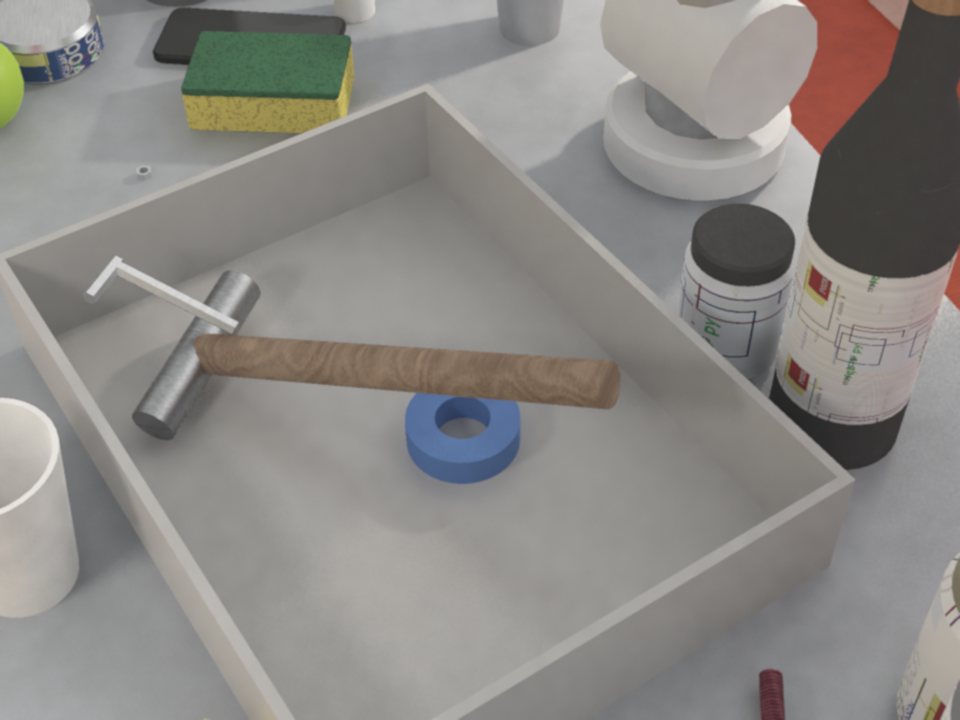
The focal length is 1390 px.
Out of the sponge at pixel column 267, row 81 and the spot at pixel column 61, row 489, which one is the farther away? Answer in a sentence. It would be the sponge at pixel column 267, row 81.
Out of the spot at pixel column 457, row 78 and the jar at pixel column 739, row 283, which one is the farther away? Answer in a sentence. It would be the spot at pixel column 457, row 78.
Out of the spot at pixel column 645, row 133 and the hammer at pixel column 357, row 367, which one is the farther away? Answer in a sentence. It would be the spot at pixel column 645, row 133.
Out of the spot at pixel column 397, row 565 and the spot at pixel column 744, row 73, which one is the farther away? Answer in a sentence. It would be the spot at pixel column 744, row 73.
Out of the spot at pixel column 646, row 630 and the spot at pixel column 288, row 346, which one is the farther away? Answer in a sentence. It would be the spot at pixel column 288, row 346.
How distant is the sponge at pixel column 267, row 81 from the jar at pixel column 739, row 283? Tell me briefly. Straight line: 39.6 centimeters.
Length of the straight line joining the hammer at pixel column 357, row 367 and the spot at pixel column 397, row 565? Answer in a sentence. They're about 10.8 centimeters apart.
